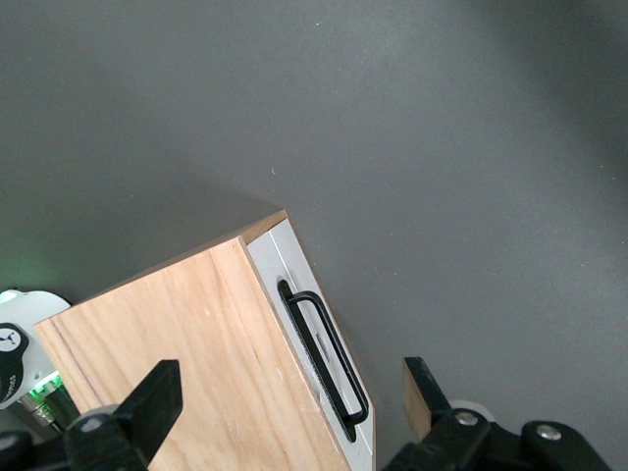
Q: What's the range from the camera to the point at (392, 295)? Tell me briefly.
A: Around 562mm.
Q: What's the range from the camera to the point at (197, 204)? Tell me briefly.
A: Around 572mm.
Q: What's the range from the camera to the point at (112, 452)? Tell me briefly.
A: Around 89mm.
Q: What's the range from the camera to the point at (522, 303)? Tell me briefly.
A: Around 539mm.
Q: What's the range from the camera to the point at (300, 36)? Tell me briefly.
A: Around 506mm.
Q: What's the range from the camera to the point at (594, 264)? Tell me briefly.
A: Around 515mm.
Q: What depth would a depth sensor at the camera report for the point at (257, 330)? Tell me briefly.
A: Roughly 365mm from the viewpoint.
